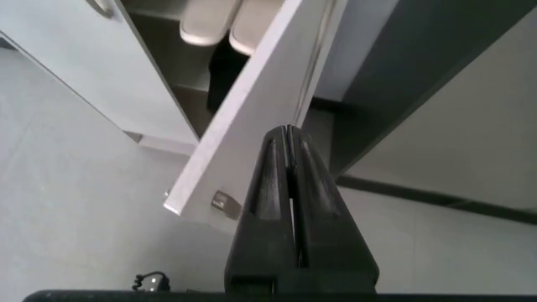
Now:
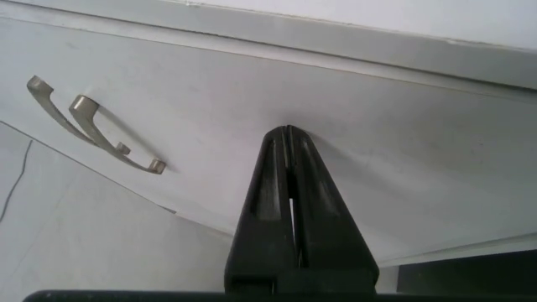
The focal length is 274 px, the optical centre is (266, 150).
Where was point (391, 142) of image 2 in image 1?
out of view
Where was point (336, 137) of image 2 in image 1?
out of view
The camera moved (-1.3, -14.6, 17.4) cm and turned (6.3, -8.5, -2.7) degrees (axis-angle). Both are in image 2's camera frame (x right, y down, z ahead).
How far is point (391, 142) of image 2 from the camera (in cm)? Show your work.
Match in image 1: out of view, so can't triangulate
Depth by eye ≈ 14.8 cm
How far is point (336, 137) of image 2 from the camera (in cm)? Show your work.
Match in image 1: out of view, so can't triangulate
Depth by eye ≈ 16.0 cm
